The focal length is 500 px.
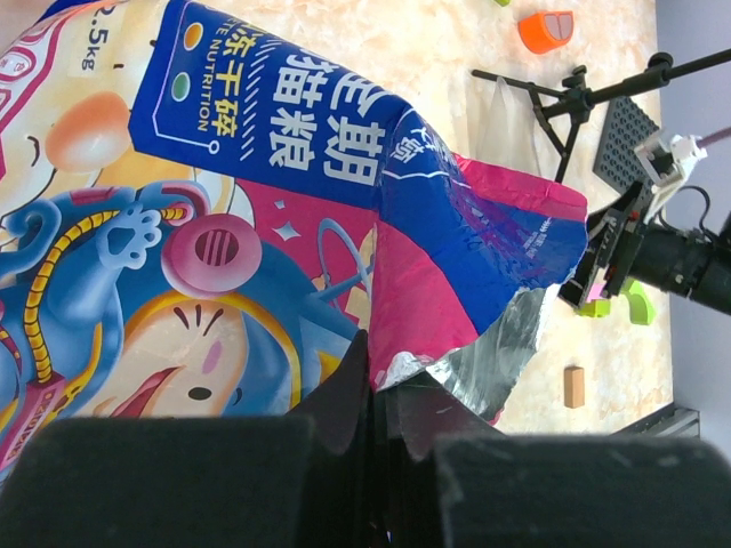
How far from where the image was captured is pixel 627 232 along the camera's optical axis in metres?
0.430

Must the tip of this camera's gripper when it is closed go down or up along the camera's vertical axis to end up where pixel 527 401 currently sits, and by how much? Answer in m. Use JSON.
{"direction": "down", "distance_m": 0.137}

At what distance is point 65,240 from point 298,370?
94mm

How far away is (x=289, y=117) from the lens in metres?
0.168

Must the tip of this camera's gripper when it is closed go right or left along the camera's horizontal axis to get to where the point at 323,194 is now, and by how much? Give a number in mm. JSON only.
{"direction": "left", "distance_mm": 19}

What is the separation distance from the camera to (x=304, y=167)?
0.167 m

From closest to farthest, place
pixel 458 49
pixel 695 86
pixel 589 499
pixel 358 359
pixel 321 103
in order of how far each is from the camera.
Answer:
pixel 589 499, pixel 358 359, pixel 321 103, pixel 458 49, pixel 695 86

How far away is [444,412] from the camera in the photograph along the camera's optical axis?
83 millimetres

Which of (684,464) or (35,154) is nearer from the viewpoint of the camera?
(684,464)

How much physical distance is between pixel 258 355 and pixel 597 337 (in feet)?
2.036

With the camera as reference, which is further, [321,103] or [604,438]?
[321,103]

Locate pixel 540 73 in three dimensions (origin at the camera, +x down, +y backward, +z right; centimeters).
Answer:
(-24.6, -59.7, 21.6)

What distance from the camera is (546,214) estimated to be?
14.6 centimetres

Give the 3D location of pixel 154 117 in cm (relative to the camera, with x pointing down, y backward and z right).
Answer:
(-5.6, -17.7, -7.5)

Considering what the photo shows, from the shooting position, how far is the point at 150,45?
180 millimetres

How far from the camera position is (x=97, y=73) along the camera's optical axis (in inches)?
7.13

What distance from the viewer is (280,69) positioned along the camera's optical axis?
0.557ft

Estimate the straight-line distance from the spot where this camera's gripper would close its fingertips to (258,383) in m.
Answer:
0.047

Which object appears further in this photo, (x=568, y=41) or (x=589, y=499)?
(x=568, y=41)

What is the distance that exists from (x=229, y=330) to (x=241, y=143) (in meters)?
0.065

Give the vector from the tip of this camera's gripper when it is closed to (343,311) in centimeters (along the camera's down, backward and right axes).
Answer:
(-0.7, -1.4, -1.2)

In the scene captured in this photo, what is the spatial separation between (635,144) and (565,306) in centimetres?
27.0

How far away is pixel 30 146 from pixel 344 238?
0.118m

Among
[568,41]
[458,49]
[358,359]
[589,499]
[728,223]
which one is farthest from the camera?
[568,41]

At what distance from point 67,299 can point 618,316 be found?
2.304 feet

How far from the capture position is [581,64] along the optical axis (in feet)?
2.097

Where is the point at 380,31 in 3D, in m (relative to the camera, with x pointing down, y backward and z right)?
(-0.236, -0.478, 0.015)
